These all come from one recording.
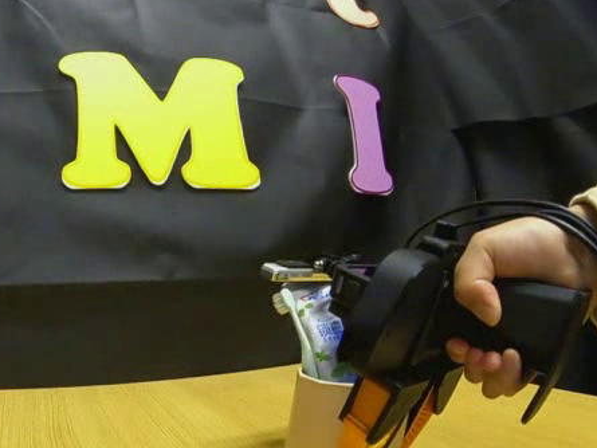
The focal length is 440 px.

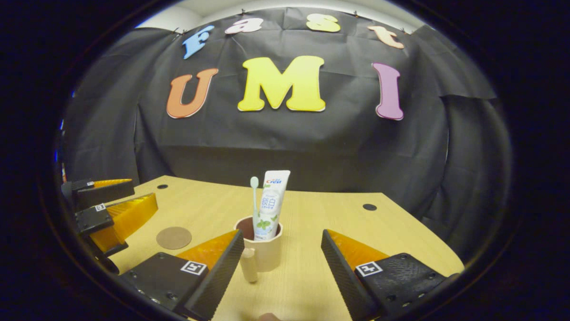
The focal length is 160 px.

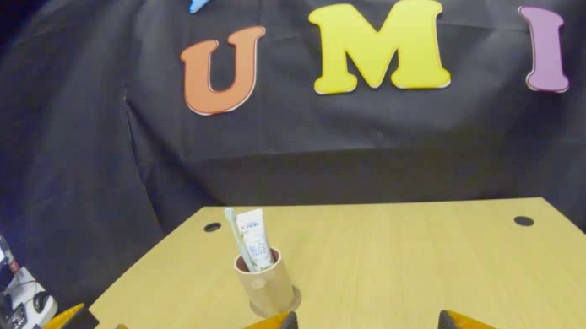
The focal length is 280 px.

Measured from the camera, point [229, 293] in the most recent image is 43.5 centimeters away.
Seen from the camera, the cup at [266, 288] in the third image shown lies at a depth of 34.5 centimeters.
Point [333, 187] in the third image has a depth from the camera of 71.3 centimeters.
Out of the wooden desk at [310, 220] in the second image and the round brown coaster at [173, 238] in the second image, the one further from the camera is the wooden desk.
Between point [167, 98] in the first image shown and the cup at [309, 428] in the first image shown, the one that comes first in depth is the cup at [309, 428] in the first image shown.
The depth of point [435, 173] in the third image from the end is 110.5 centimeters.
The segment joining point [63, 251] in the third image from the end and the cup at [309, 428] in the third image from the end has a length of 45.5 centimeters.
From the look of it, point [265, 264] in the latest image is 36.2 centimeters from the camera.
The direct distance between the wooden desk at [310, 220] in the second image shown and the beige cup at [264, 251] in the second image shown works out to 23.1 centimeters.
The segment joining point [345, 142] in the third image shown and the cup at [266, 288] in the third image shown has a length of 44.5 centimeters.
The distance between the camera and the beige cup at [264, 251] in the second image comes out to 18.2 centimeters.
